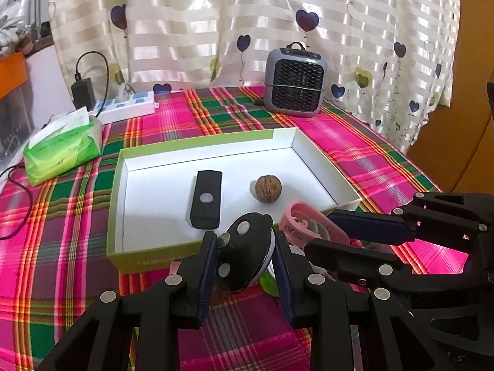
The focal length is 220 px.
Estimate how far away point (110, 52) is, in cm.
35.2
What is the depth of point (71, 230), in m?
0.186
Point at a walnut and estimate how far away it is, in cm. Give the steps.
Location: (268, 185)
Edges: (254, 188), (281, 188)
Apparent size = 281 - 254 = 27 px
Actual size ≈ 2.9 cm
Depth = focal length * actual size / apparent size = 220 * 2.9 / 27 = 23.6 cm
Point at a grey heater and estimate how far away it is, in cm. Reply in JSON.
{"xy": [296, 74], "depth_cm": 36.5}
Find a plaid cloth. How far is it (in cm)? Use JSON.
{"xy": [242, 355], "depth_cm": 12.4}
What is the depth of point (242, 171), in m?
0.276
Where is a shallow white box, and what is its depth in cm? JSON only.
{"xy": [151, 232], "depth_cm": 19.8}
